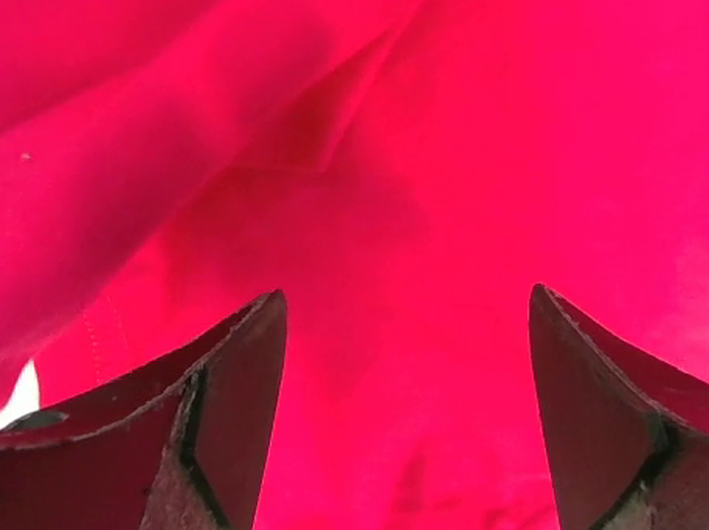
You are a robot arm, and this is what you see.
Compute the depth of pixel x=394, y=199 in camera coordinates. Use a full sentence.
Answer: Pixel x=394, y=199 has a depth from the camera of 18.5 centimeters.
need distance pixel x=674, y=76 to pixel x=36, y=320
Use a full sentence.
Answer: The vector from pixel x=674, y=76 to pixel x=36, y=320 has a length of 18.4 centimeters.
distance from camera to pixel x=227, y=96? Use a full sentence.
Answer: The depth of pixel x=227, y=96 is 13.8 centimeters.
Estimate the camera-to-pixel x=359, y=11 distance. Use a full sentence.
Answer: The range from the camera to pixel x=359, y=11 is 14.3 centimeters.
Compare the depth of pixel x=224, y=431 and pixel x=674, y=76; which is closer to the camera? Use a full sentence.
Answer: Depth-wise, of pixel x=224, y=431 and pixel x=674, y=76, the nearer is pixel x=224, y=431.
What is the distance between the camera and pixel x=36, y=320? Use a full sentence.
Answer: From where the picture was taken, pixel x=36, y=320 is about 12.8 centimeters away.
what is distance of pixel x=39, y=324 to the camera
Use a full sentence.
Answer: In this image, the depth of pixel x=39, y=324 is roughly 13.0 centimeters.
